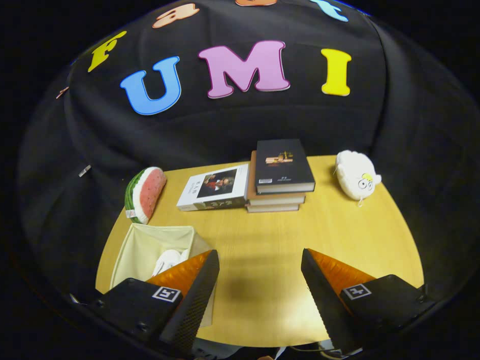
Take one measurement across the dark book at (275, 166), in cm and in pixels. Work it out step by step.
Physical span ≈ 17.5 cm
Opposite edges: (254, 168), (309, 165)
Span in pixels = √((309 − 254)² + (168 − 165)²) = 55 px
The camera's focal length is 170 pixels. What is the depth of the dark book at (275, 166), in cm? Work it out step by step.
Depth = focal length × physical span ÷ span in pixels = 170 × 17.5 ÷ 55 = 54.1 cm
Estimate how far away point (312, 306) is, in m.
0.283
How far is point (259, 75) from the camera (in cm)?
54.9
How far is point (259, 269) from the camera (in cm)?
38.4
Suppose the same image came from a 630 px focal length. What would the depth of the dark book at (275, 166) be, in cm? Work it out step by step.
Depth = focal length × physical span ÷ span in pixels = 630 × 17.5 ÷ 55 = 200.5 cm
